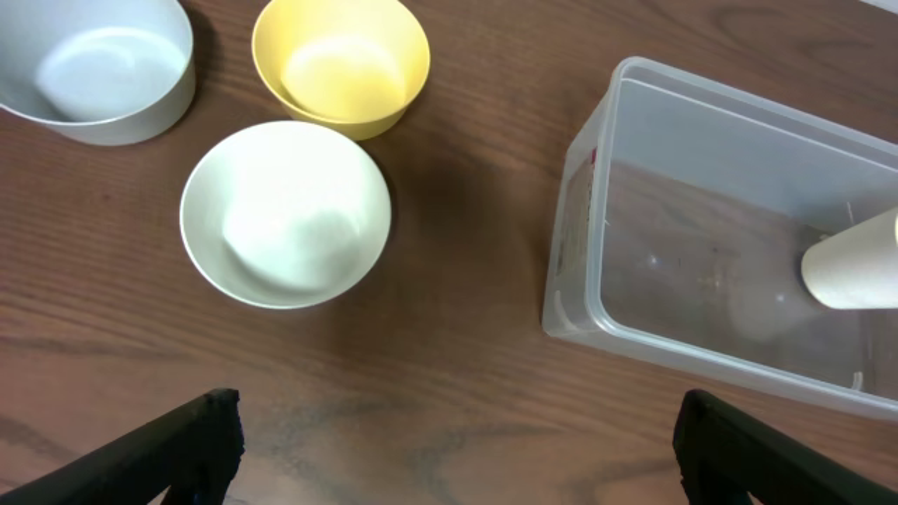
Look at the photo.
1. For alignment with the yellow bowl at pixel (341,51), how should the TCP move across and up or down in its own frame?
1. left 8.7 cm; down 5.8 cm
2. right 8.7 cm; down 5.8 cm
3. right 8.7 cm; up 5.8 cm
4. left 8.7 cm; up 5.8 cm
4.
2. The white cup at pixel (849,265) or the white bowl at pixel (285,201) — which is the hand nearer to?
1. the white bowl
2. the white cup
1.
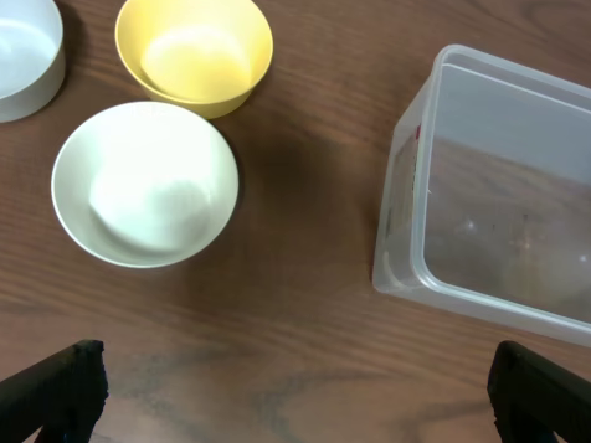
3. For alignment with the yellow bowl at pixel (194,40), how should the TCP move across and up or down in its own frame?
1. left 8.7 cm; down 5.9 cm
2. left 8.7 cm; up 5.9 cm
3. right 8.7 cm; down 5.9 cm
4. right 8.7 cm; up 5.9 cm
2.
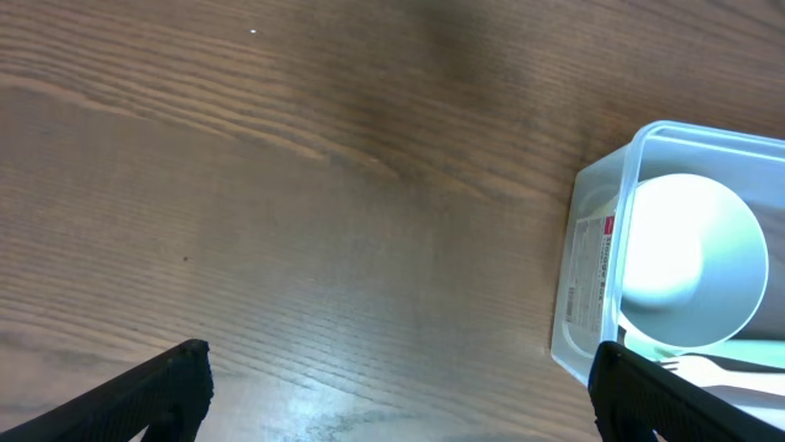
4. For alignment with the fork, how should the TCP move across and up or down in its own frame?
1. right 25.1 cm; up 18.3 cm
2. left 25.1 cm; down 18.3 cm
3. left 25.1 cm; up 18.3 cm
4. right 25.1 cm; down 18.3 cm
4.
